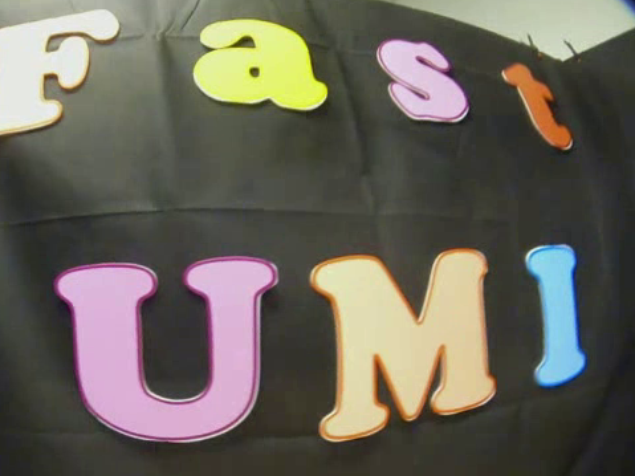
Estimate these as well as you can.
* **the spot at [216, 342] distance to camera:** 54 centimeters
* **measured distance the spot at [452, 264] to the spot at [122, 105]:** 61 centimeters
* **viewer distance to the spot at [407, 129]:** 75 centimeters
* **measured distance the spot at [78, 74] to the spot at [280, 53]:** 36 centimeters
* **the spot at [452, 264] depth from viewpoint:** 71 centimeters
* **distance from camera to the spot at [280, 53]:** 73 centimeters
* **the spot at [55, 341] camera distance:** 48 centimeters
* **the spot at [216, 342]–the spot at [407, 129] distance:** 54 centimeters
